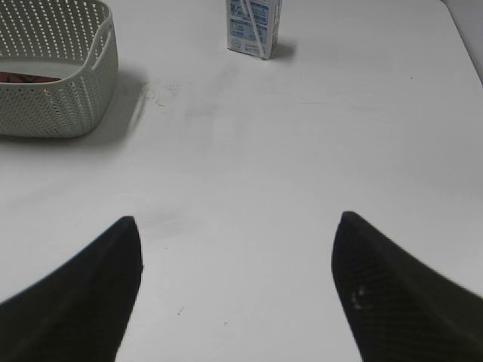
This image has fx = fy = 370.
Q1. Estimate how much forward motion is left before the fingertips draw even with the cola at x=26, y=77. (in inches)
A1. 12.5 in

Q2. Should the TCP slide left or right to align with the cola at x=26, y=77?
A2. left

